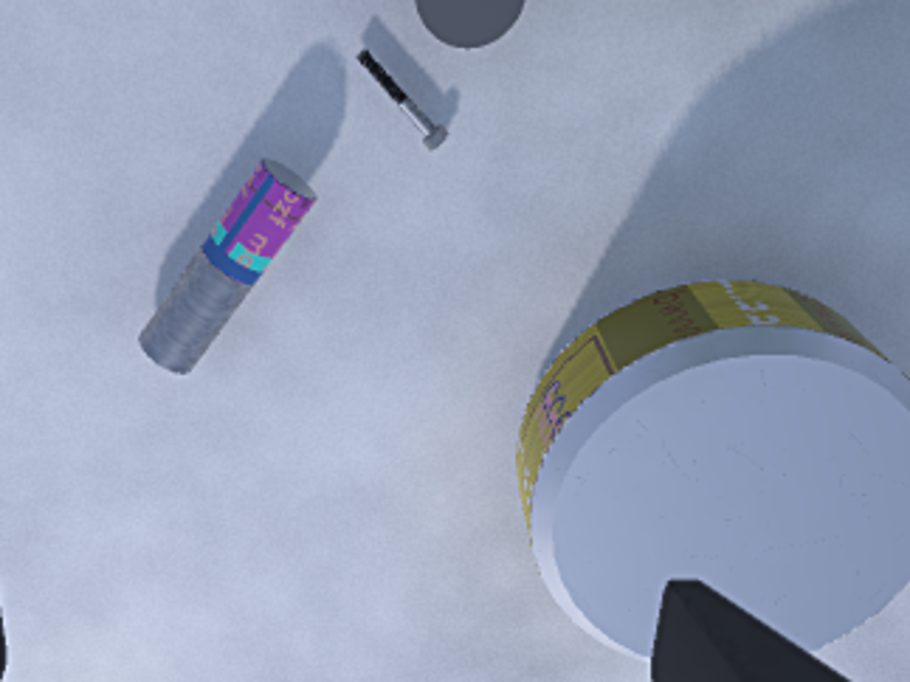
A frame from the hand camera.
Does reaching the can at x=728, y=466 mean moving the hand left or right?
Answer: Right
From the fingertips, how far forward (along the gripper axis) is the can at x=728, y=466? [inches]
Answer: 3.1 in
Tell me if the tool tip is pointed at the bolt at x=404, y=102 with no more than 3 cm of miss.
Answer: No
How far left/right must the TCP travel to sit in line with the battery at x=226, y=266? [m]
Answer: 0.022 m to the left
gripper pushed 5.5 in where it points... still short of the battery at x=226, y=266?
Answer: No
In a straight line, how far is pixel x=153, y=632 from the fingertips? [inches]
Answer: 6.3 in
